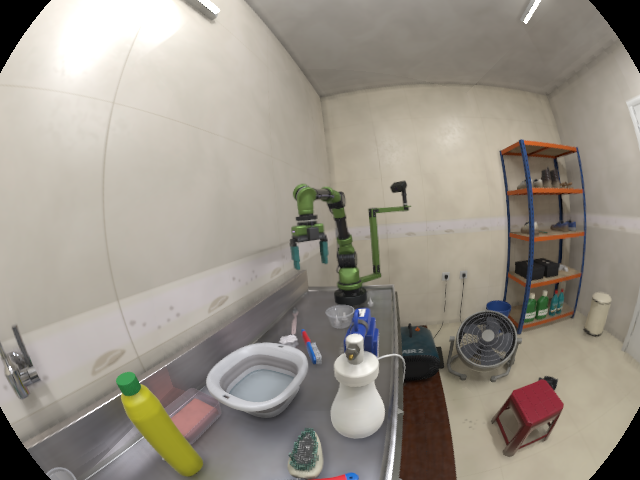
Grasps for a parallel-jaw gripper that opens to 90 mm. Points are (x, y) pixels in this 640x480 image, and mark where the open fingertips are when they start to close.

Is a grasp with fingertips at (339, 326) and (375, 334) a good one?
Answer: Yes

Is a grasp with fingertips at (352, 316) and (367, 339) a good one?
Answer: Yes

